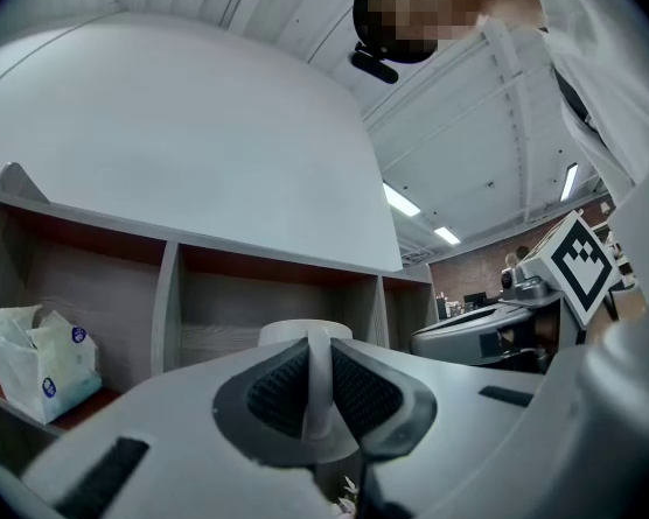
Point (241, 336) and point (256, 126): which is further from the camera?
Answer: point (256, 126)
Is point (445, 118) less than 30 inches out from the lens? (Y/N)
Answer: N
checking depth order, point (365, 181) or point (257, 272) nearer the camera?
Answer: point (257, 272)
